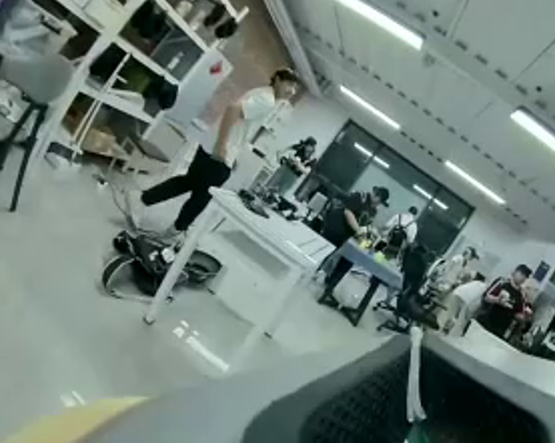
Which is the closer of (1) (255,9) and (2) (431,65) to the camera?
(2) (431,65)

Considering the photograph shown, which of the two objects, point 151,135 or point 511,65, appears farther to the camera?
point 151,135

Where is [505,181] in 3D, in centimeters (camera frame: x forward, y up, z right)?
(386.1, 60.6, 357.4)

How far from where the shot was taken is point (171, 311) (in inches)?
76.53

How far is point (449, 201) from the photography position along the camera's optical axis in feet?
14.29

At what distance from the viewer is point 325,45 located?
15.390 feet

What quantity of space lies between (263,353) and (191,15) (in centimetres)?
292.6

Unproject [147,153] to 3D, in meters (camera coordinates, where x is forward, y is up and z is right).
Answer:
(2.904, 0.585, -1.212)

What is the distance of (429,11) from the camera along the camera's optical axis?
2181 millimetres

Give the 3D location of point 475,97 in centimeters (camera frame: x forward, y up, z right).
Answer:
(280.8, 147.9, 220.6)

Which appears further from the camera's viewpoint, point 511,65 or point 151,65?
point 151,65

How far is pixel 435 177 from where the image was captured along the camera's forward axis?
4.41 meters

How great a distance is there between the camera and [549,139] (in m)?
1.78

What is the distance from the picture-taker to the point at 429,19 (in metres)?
2.28

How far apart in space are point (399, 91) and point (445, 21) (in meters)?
2.26

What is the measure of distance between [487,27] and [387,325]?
3.62 m

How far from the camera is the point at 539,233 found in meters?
3.74

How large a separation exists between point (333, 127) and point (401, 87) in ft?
5.03

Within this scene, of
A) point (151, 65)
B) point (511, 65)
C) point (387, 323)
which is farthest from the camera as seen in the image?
point (387, 323)

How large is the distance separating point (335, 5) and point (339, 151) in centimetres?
237.7

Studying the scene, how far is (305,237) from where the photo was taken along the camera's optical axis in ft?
6.14

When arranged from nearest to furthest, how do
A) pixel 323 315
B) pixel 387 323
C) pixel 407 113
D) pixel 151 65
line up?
pixel 151 65
pixel 323 315
pixel 387 323
pixel 407 113

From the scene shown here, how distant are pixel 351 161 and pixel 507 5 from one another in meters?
3.63
